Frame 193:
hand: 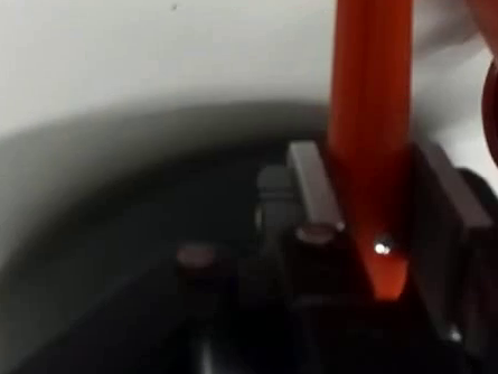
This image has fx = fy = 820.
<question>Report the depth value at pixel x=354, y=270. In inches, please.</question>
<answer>4.8 in</answer>
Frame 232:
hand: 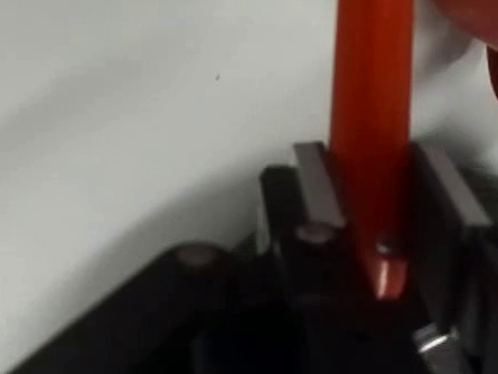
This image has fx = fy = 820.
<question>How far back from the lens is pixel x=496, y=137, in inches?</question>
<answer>15.0 in</answer>
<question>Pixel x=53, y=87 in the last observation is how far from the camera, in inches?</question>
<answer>11.6 in</answer>
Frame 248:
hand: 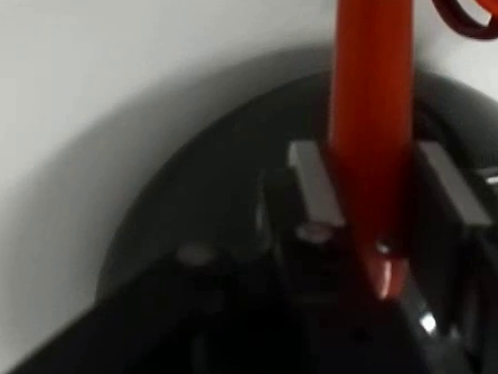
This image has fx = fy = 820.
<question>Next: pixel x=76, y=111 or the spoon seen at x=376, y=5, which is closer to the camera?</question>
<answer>the spoon seen at x=376, y=5</answer>
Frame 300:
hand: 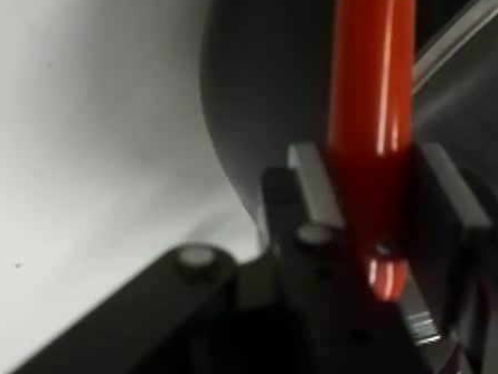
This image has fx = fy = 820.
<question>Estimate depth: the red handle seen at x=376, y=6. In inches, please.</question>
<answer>6.1 in</answer>
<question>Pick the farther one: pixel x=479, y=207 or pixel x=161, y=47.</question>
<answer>pixel x=161, y=47</answer>
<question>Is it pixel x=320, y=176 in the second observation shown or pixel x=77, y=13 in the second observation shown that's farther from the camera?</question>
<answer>pixel x=77, y=13 in the second observation shown</answer>
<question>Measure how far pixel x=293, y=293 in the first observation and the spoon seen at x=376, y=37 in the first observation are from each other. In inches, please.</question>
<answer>2.2 in</answer>
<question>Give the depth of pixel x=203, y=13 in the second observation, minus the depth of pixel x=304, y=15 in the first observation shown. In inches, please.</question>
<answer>1.7 in</answer>
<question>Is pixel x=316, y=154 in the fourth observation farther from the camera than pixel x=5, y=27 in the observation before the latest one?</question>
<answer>no</answer>
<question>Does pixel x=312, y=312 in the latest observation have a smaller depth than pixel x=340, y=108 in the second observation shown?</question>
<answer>yes</answer>
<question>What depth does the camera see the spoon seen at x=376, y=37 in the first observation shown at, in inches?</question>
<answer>5.9 in</answer>
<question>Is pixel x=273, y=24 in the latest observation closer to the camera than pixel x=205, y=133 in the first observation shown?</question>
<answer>yes</answer>
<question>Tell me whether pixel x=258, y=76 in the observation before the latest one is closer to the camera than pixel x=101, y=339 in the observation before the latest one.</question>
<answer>no</answer>
